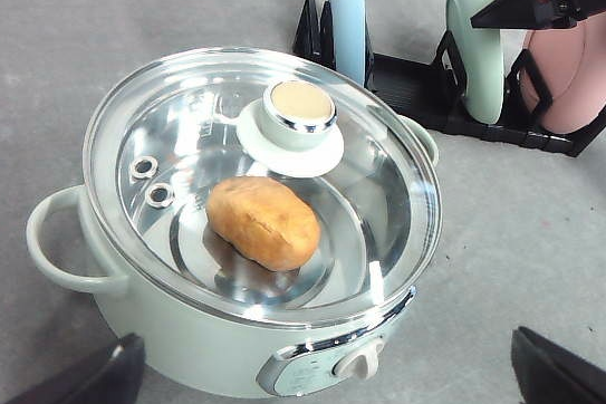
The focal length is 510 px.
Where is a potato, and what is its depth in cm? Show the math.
Location: (256, 213)
Endpoints: (220, 183), (309, 257)
Size in pixels = sqrt((309 - 220)^2 + (257 - 183)^2) = 116 px
Physical size: about 8.9 cm
Depth = focal length * physical size / size in pixels = 510 * 8.9 / 116 = 39.1 cm
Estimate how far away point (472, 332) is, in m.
0.488
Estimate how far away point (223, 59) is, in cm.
39.3
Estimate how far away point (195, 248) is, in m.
0.408
